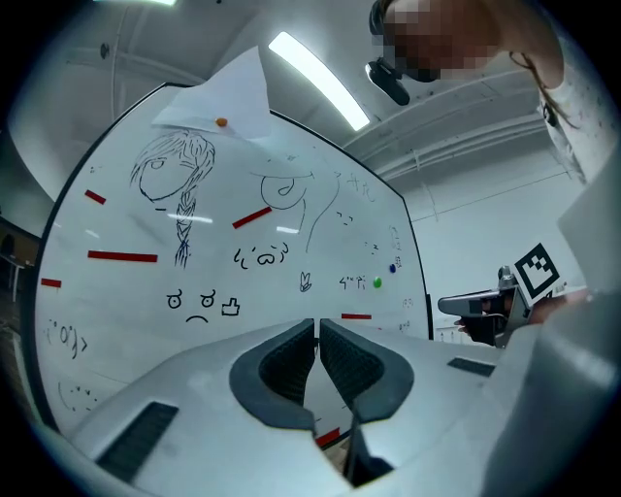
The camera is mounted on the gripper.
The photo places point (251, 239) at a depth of twenty-three centimetres.
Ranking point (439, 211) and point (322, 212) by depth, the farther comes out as point (439, 211).
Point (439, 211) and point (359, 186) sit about two hundred six centimetres from each other.
